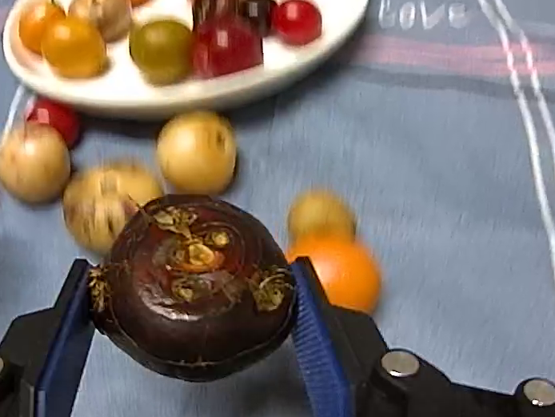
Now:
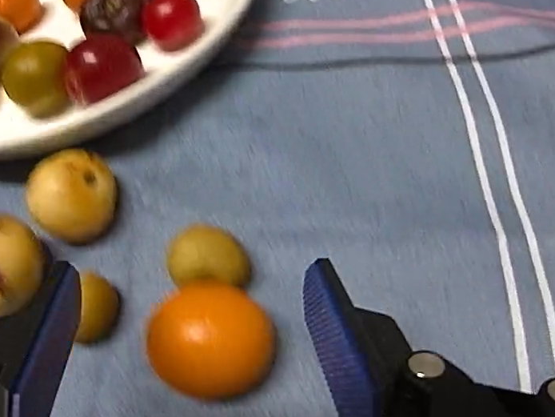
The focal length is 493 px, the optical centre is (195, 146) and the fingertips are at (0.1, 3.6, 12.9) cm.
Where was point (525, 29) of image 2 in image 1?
out of view
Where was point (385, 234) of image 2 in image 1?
[464, 222]
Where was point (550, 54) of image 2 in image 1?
out of view
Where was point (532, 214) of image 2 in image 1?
out of view
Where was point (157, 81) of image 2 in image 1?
[278, 70]
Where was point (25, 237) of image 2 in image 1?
[154, 183]
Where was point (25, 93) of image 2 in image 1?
[152, 61]
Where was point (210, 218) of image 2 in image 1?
[320, 190]
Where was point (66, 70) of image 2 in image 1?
[196, 47]
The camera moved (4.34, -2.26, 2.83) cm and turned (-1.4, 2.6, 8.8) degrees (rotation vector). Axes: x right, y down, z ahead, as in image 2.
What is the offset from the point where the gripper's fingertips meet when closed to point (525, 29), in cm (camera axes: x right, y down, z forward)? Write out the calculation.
Match in image 1: out of view, so can't triangulate
Depth by eye ≈ 20.9 cm
Right of the camera ≈ 17.1 cm
Down from the camera ≈ -6.1 cm
From the fingertips = (right, down, depth) - fingertips = (17.1, -6.1, 20.9) - (0.1, 3.6, 12.9) = (17.0, -9.7, 8.0) cm
Between the fingers? no
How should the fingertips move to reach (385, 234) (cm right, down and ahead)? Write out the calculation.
Match in image 1: (464, 222)
Lens distortion: large, but it has little effect on this depth
Corrected for the turn = (464, 222) rotated by (1.4, -2.6, -8.8) degrees = (442, 169)
Disparity in y = 169 - 234 = -65 px
Pixels from centre = 169 - 146 = 23 px
Depth = (focal length · move down - pixels from centre · move ahead) / disparity = (493 · (-2.26) - 23 · 2.83) / (-65) = (-1114.18 - 65.09) / (-65) = -1179.27 / (-65) = 18.1 cm
Right of the camera ≈ 7.5 cm
Down from the camera ≈ 3.4 cm
From the fingertips = (right, down, depth) - fingertips = (7.5, 3.4, 18.1) - (0.1, 3.6, 12.9) = (7.4, -0.2, 5.2) cm
Between the fingers? no
